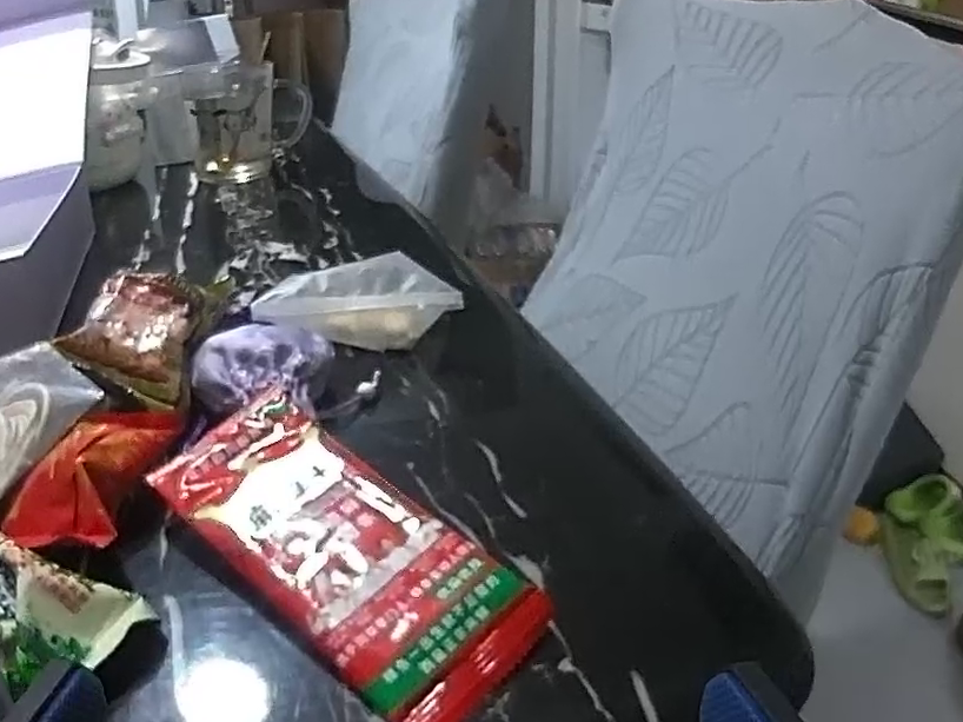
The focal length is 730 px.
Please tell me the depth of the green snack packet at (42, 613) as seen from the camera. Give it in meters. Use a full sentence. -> Seen from the camera, the green snack packet at (42, 613) lies at a depth of 0.186 m.
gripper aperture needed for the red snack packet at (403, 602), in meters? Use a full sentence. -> Measured across, the red snack packet at (403, 602) comes to 0.051 m.
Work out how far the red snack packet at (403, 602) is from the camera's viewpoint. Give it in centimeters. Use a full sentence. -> Looking through the camera, the red snack packet at (403, 602) is about 19.8 cm away.
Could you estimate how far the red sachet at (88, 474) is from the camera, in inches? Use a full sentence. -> The range from the camera to the red sachet at (88, 474) is 8.9 in.
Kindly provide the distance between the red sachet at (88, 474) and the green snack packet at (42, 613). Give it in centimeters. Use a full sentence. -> The segment joining the red sachet at (88, 474) and the green snack packet at (42, 613) has a length of 5.6 cm.
